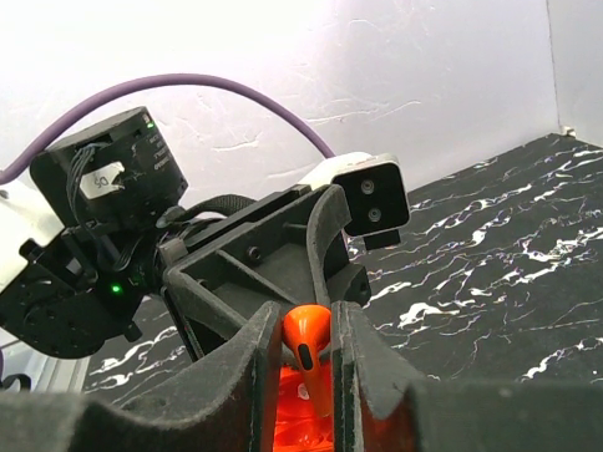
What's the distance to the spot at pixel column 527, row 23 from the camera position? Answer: 67.9 cm
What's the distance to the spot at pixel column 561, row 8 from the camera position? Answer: 65.5 cm
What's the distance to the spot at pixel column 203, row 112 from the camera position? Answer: 64.3 cm
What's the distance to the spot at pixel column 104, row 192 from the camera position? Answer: 26.5 cm
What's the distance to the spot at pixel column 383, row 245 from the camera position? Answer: 30.3 cm
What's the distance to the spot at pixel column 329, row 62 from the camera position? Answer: 64.9 cm
